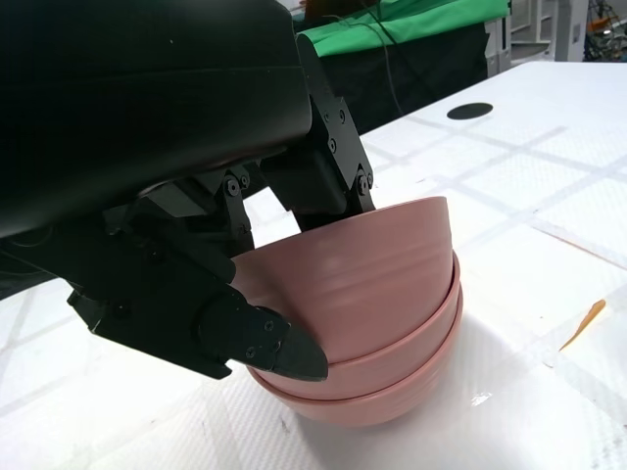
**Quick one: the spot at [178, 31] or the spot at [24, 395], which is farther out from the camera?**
The spot at [24, 395] is more distant.

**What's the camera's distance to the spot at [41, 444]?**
It's roughly 25.9 centimeters from the lens.

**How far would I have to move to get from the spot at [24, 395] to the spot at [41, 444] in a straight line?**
Close to 6.7 centimeters.

